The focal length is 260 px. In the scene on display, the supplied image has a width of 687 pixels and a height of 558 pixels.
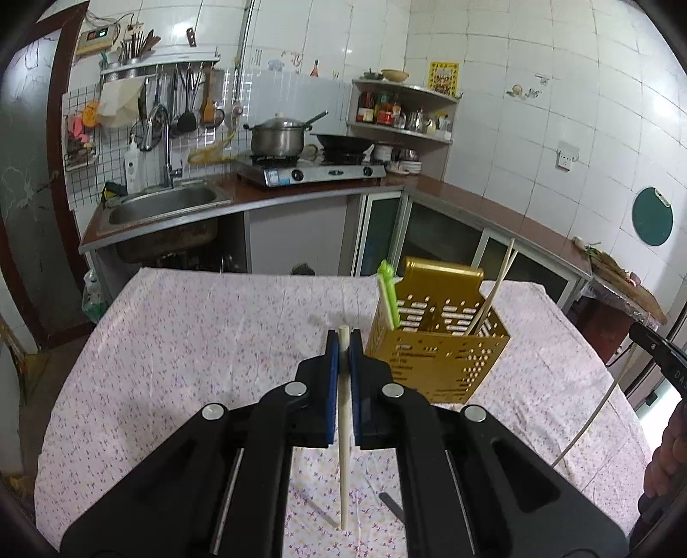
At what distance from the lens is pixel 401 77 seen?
1345 mm

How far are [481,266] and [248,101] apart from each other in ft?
4.97

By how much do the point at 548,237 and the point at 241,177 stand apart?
1.64 m

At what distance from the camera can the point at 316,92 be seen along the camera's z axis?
4.501 feet

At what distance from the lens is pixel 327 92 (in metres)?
1.43

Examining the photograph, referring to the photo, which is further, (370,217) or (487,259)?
(370,217)

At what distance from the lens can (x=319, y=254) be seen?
4.427 ft

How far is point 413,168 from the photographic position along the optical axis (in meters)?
1.81

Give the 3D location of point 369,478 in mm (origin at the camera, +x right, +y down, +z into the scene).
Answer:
(29, 222, 225)

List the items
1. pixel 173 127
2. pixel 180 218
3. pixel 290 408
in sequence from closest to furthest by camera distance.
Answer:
pixel 290 408, pixel 180 218, pixel 173 127

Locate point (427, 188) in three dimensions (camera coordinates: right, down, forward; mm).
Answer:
(502, -511, 1465)

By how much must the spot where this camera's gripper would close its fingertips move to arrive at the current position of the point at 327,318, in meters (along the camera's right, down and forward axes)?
(-0.026, 0.038, 0.307)

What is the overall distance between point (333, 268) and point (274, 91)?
1095mm

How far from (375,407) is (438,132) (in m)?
1.94

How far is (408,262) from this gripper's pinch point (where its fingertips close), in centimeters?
19.3

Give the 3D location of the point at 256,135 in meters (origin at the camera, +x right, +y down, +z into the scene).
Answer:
(-0.383, -0.610, 1.007)

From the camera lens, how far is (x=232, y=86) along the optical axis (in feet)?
3.35

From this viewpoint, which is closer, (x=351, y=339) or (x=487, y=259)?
(x=351, y=339)

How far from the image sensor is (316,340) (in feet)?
1.28

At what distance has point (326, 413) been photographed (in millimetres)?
71

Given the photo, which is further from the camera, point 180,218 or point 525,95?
point 525,95

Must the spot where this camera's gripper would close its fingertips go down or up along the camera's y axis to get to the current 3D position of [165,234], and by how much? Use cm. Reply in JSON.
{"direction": "up", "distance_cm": 17.5}

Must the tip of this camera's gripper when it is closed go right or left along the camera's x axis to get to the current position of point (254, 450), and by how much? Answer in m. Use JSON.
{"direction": "left", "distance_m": 0.022}

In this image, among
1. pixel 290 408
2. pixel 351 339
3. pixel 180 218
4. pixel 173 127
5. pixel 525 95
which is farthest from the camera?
pixel 525 95

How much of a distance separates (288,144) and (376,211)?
23.09 inches

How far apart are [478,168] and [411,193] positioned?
648mm

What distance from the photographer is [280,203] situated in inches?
37.74
